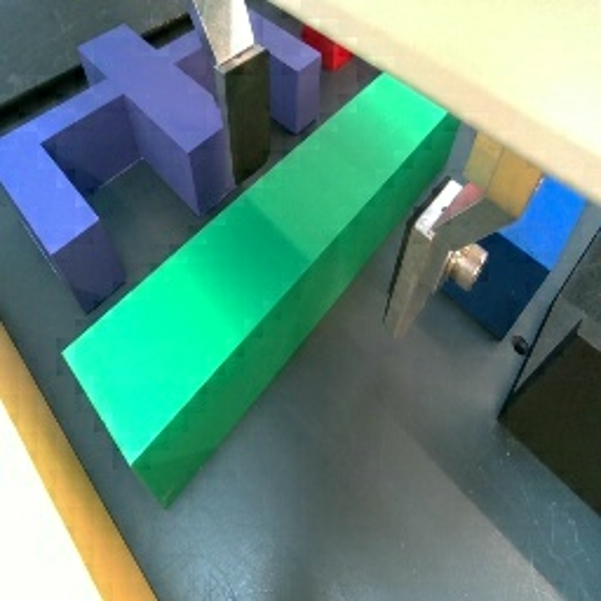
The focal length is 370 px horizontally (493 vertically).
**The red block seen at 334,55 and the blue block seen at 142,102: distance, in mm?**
133 mm

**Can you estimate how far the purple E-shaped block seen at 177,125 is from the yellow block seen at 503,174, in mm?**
139 mm

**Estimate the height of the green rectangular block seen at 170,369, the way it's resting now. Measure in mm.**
37 mm

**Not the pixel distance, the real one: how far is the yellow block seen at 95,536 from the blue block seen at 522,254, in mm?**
151 mm

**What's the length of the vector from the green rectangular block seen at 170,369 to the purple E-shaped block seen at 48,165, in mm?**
103 mm

